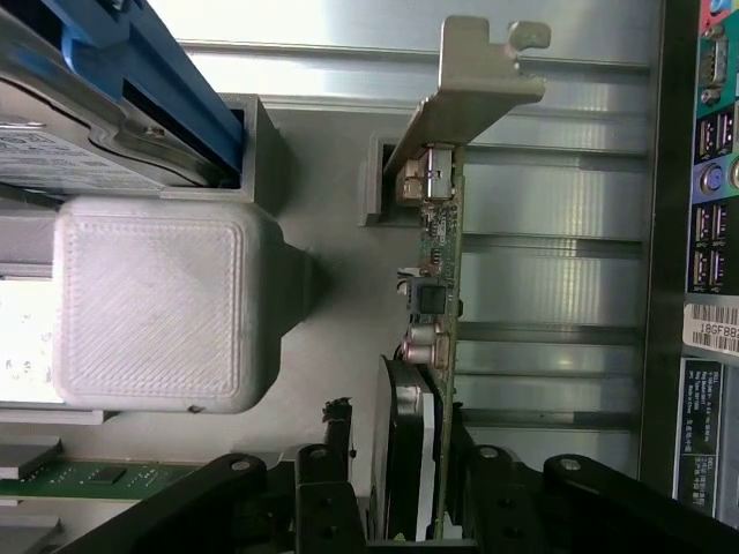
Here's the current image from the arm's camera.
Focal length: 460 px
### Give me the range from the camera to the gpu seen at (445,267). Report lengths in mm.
127 mm, roughly.

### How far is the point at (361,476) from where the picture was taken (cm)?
20.1 cm from the camera.

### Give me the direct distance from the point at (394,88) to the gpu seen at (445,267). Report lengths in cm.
Approximately 11.1 cm.

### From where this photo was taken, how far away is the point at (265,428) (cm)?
It's roughly 19.9 cm from the lens.

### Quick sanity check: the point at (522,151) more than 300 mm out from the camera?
nope

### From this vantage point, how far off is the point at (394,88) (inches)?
7.9 in from the camera.

